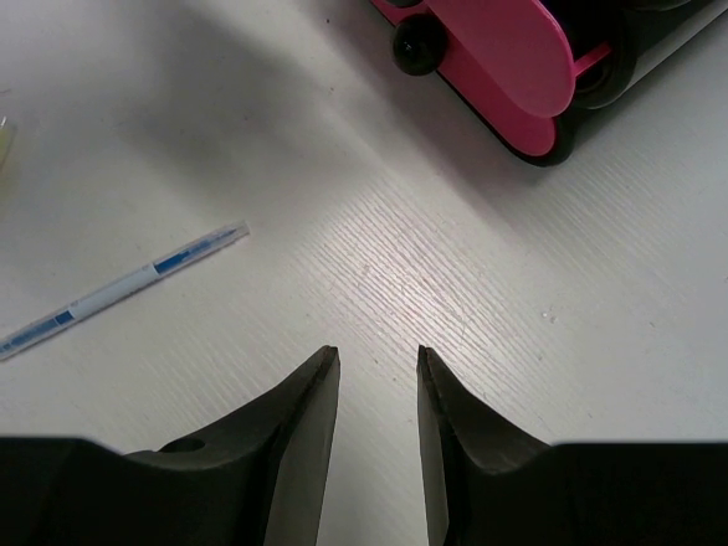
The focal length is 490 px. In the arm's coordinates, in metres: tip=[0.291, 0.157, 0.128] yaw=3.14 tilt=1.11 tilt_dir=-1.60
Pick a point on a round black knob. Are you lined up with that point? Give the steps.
Round black knob: at (420, 36)
Going straight down, the gripper lands at: (373, 382)
Offset right in the picture ≈ 0.021 m
Offset up in the picture ≈ 0.174 m
Picture right, in the arm's axes = (cos(yaw), sin(yaw)) = (cos(3.14), sin(3.14)) = (-1.000, 0.002)
Picture up, in the arm's axes = (-sin(yaw), cos(yaw)) = (-0.002, -1.000)
Move = offset right * picture right + offset up * picture up = 0.021 * (-1.000, 0.002) + 0.174 * (-0.002, -1.000) = (-0.021, -0.174) m
Target = tip + move = (0.291, 0.157) + (-0.021, -0.174) = (0.270, -0.017) m
Distance to move = sqrt((-0.021)^2 + (-0.174)^2) = 0.175 m
Lined up (within 0.02 m)? 0.175 >= 0.02, so no
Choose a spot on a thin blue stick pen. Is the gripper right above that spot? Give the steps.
Thin blue stick pen: at (117, 290)
Going straight down, the gripper lands at: (373, 382)
Offset right in the picture ≈ -0.138 m
Offset up in the picture ≈ 0.047 m
Picture right, in the arm's axes = (cos(yaw), sin(yaw)) = (cos(3.14), sin(3.14)) = (-1.000, 0.002)
Picture up, in the arm's axes = (-sin(yaw), cos(yaw)) = (-0.002, -1.000)
Move = offset right * picture right + offset up * picture up = -0.138 * (-1.000, 0.002) + 0.047 * (-0.002, -1.000) = (0.138, -0.047) m
Target = tip + move = (0.291, 0.157) + (0.138, -0.047) = (0.429, 0.110) m
Distance to move = sqrt(0.138^2 + (-0.047)^2) = 0.146 m
Lined up (within 0.02 m)? 0.146 >= 0.02, so no
